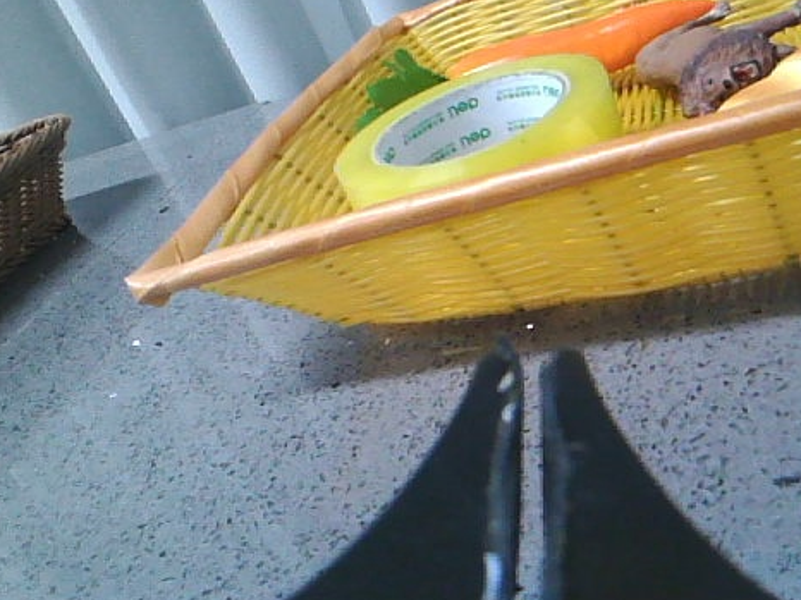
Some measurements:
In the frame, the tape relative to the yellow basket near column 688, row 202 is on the left.
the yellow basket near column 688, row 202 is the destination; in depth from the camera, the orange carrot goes closer
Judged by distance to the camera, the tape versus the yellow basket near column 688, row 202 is farther.
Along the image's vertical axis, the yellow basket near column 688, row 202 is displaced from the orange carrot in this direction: down.
